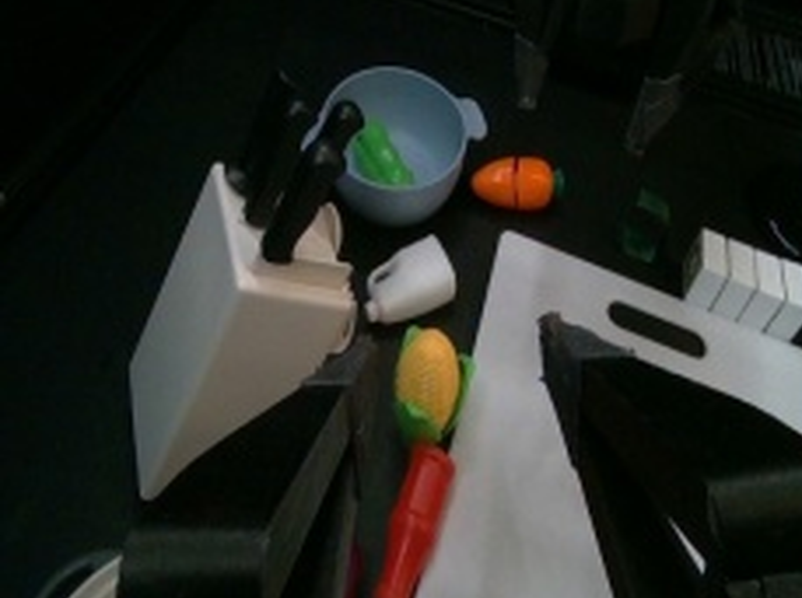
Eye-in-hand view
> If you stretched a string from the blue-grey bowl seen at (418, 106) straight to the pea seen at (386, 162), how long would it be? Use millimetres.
About 68 millimetres apart.
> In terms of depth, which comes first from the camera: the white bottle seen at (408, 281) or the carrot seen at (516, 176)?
The white bottle is closer.
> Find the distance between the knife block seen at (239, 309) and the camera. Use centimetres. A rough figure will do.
Around 26 centimetres.
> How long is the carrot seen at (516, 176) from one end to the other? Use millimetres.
I make the carrot seen at (516, 176) about 70 millimetres.
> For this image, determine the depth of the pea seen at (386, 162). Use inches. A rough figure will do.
Roughly 18 inches.
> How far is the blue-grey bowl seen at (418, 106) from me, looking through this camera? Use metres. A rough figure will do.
The blue-grey bowl seen at (418, 106) sits about 0.50 metres away.
